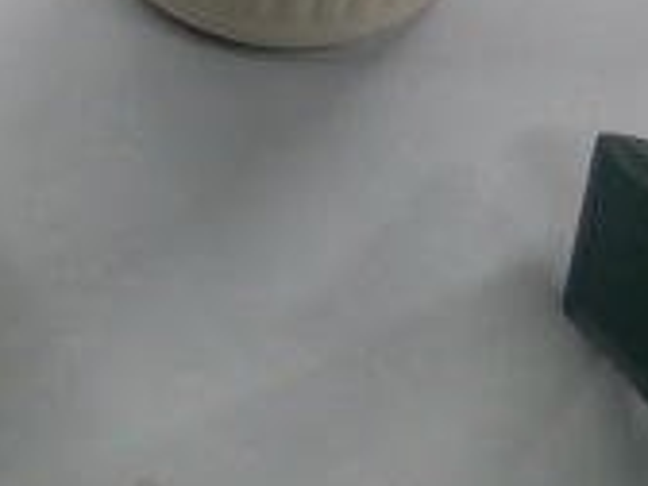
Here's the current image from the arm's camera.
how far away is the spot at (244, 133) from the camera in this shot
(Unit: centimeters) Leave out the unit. 11.2
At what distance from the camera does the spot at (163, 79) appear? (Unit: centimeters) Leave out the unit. 11.3
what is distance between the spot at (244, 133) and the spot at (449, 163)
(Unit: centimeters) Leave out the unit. 2.8
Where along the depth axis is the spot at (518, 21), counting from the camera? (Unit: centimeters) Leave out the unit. 12.6
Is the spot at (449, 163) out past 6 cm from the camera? Yes
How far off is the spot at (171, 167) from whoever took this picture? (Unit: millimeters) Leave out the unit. 109
